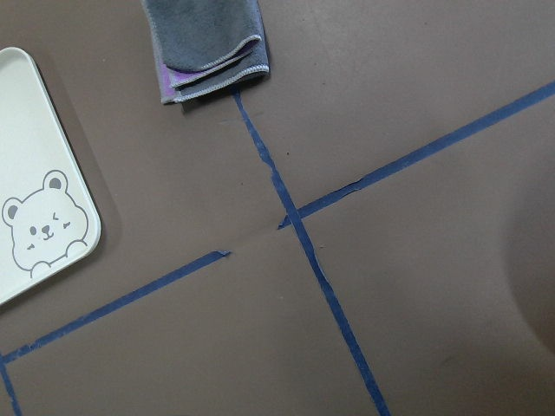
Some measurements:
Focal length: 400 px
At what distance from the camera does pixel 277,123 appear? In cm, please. Its depth is about 39.1 centimetres.
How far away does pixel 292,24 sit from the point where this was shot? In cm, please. Pixel 292,24 sits about 39.0 centimetres away.
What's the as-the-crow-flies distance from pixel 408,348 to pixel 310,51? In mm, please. They're about 289 millimetres apart.
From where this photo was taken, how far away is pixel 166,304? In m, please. Looks like 0.416 metres.
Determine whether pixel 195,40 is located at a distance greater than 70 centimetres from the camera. nope
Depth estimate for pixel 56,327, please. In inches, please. Its depth is about 17.7 inches.
